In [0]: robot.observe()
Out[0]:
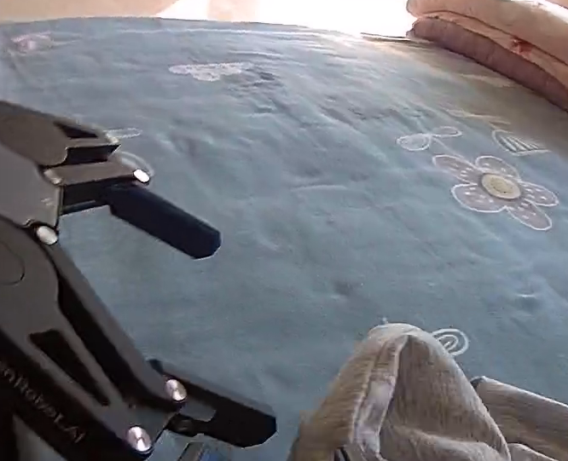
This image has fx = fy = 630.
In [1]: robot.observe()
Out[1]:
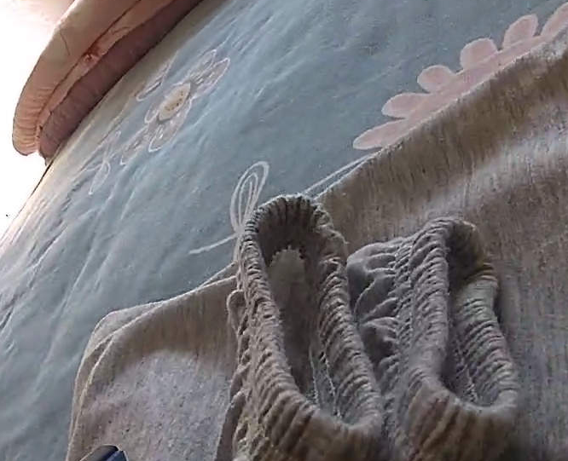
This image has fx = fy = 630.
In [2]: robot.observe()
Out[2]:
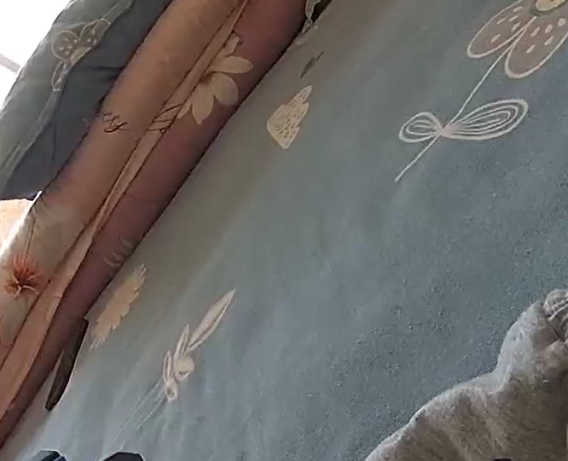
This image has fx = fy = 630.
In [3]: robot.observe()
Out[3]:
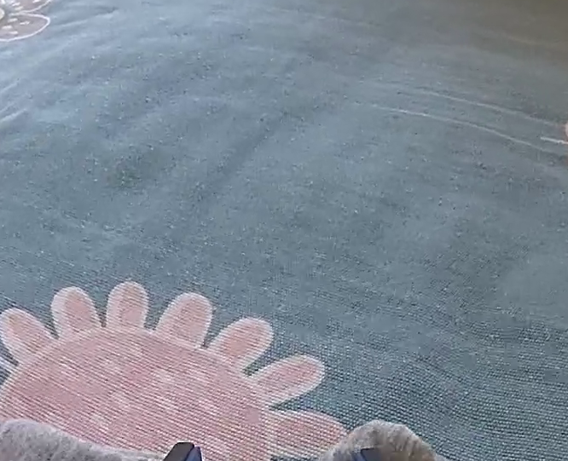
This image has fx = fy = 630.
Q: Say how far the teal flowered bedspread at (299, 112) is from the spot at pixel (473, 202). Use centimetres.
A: 11.7 centimeters
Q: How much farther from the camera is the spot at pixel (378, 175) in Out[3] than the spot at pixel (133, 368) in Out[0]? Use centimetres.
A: 13.9 centimeters
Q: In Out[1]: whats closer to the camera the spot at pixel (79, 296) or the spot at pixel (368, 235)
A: The spot at pixel (368, 235)
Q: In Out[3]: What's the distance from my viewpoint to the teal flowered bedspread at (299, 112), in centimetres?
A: 36.0 centimeters
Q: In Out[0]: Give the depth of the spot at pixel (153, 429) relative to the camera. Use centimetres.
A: 16.2 centimeters
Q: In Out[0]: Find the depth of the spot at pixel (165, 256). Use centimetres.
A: 50.5 centimeters
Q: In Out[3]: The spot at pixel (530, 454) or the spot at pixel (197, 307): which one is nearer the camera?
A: The spot at pixel (530, 454)
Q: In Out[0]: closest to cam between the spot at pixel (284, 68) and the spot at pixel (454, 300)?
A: The spot at pixel (454, 300)
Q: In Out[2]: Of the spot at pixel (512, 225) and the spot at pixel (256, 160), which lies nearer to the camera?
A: The spot at pixel (512, 225)
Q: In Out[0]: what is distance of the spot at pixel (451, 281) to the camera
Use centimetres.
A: 53.6 centimeters
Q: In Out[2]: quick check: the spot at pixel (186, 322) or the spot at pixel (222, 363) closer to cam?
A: The spot at pixel (222, 363)
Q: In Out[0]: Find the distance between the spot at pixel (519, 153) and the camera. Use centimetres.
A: 86.1 centimeters
